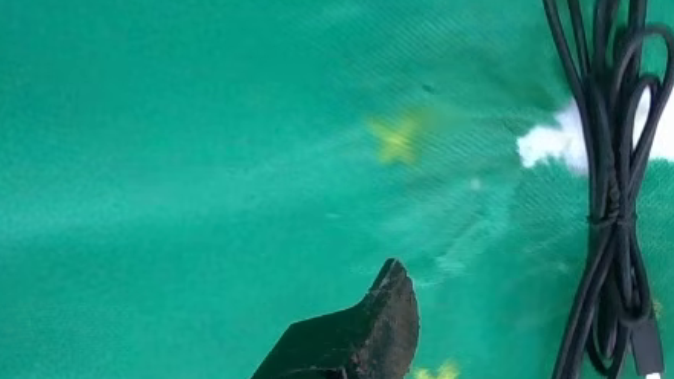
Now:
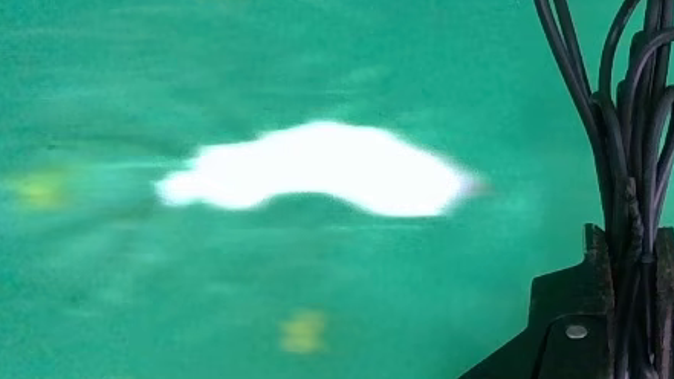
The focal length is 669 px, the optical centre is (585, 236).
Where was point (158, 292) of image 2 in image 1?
[501, 265]
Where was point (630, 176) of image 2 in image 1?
moved
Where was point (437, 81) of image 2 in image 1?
out of view
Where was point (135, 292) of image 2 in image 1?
[478, 263]
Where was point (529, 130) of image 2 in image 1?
out of view
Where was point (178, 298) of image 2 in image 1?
[520, 274]
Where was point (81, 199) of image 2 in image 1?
[437, 151]
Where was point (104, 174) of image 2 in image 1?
[463, 125]
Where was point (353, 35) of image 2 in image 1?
out of view
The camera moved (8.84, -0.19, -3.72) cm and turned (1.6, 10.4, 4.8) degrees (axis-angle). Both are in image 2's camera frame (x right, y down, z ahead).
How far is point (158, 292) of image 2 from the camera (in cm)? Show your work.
Match in image 1: (501, 265)
Lens distortion: small
With the camera's turn undone = (501, 265) rotated by (-1.6, -10.4, -4.8) degrees = (377, 298)
Parallax in x = 377 - 158 = 219 px
Pixels from centre = 377 - 585 = -208 px
Depth = (focal length * move right - pixels from centre * move ahead) / parallax = (669 * 8.84 - (-208) * (-3.72)) / 219 = (5913.96 - 773.76) / 219 = 5140.2 / 219 = 23.5 cm
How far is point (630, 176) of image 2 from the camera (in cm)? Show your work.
Match in image 1: it moved, so can't triangulate
Depth ≈ 14.6 cm
